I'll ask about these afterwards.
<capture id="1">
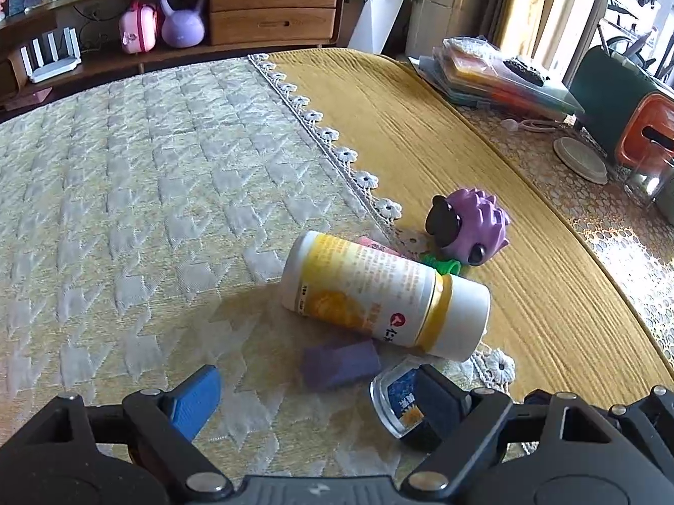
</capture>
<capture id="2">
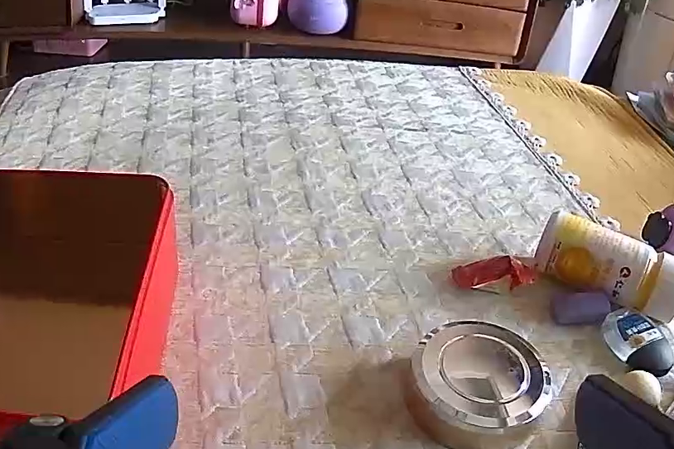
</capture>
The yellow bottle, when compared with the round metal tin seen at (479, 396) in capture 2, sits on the right.
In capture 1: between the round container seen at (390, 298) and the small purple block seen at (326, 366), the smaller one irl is the small purple block.
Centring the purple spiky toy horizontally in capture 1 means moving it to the left.
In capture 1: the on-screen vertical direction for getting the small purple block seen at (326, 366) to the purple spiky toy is up
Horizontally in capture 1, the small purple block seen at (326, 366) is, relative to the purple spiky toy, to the left.
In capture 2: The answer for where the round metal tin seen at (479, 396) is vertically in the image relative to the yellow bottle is down.
